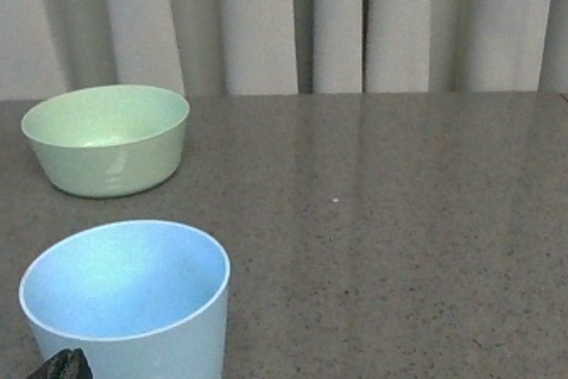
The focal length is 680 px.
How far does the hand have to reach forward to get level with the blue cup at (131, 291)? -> 6.2in
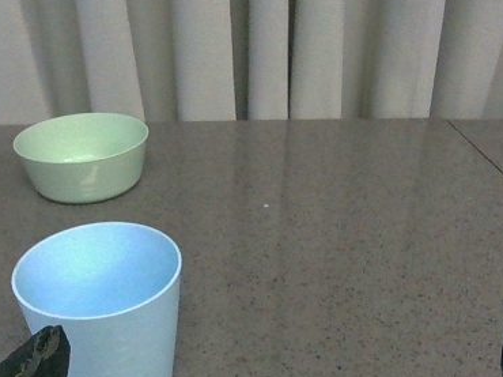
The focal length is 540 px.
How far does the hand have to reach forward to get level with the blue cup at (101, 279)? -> 6.2in
